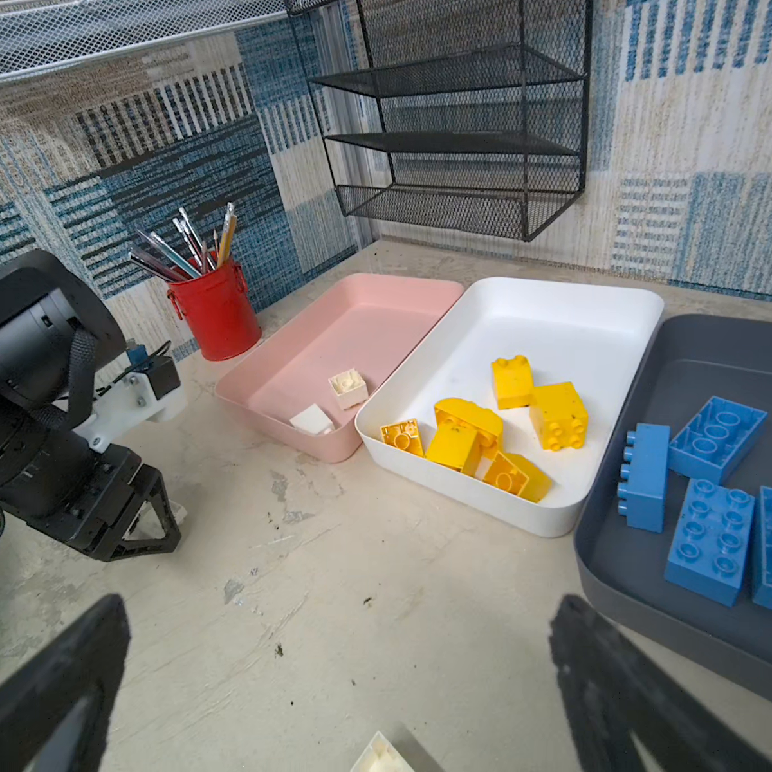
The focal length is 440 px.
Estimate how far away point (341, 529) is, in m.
0.346
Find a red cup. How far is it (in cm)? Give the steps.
Position in the image: (209, 301)
Opposite edges: (189, 326), (248, 301)
Size in pixels = √((248 - 189)² + (326 - 301)²) = 64 px
Real size ≈ 8.4 cm
Distance from the camera = focal length × real size / size in pixels = 440 × 8.4 / 64 = 57.8 cm
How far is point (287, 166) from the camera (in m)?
0.726
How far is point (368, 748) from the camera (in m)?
0.217
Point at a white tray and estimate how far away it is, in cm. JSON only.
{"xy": [582, 328], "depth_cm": 45.7}
